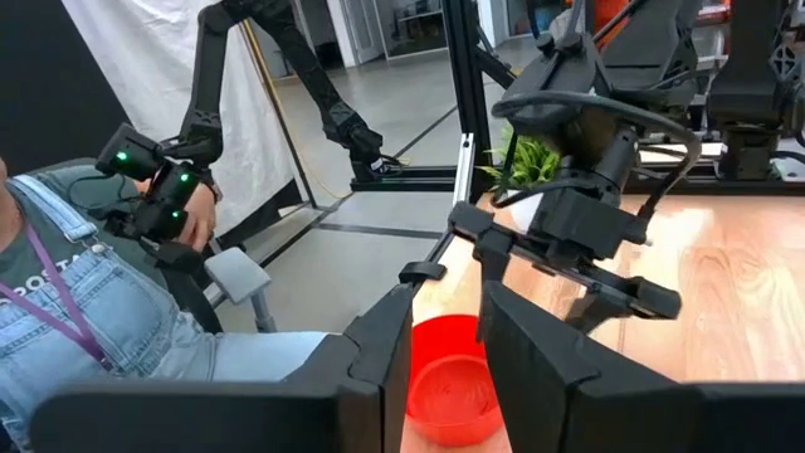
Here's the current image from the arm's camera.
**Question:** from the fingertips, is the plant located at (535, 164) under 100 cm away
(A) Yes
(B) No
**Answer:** (A)

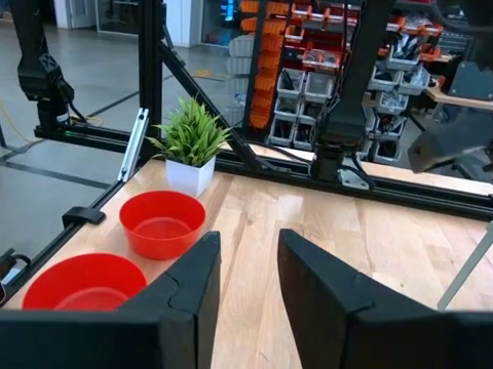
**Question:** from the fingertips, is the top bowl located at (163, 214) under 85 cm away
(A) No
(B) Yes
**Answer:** (B)

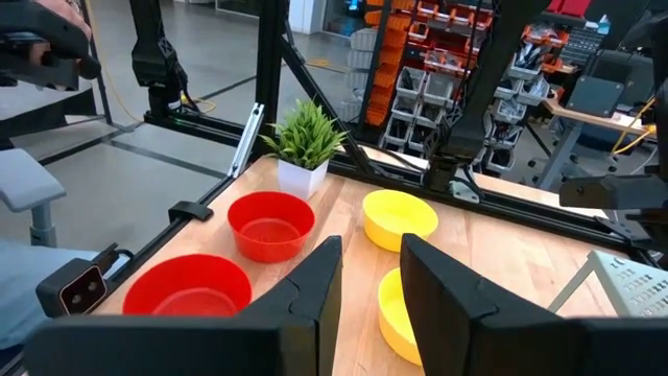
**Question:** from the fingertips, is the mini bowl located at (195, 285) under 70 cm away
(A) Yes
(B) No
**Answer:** (A)

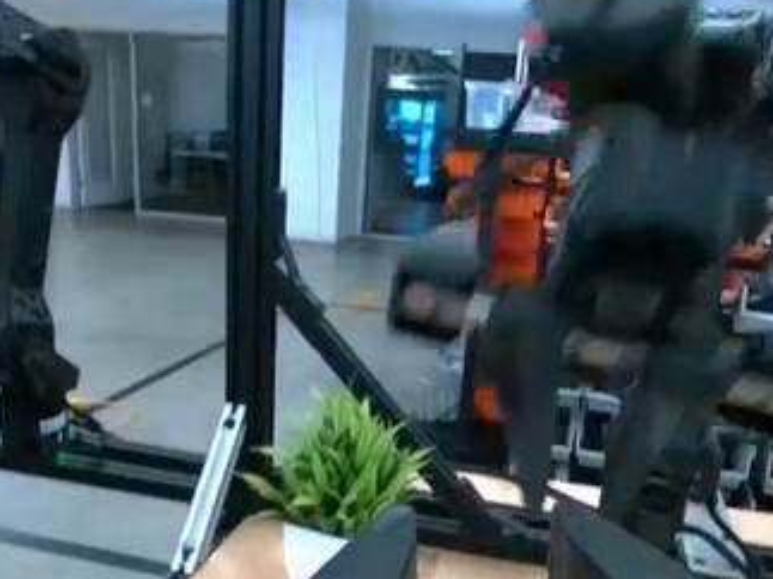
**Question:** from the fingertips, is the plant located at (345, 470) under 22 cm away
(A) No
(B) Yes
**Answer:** (A)

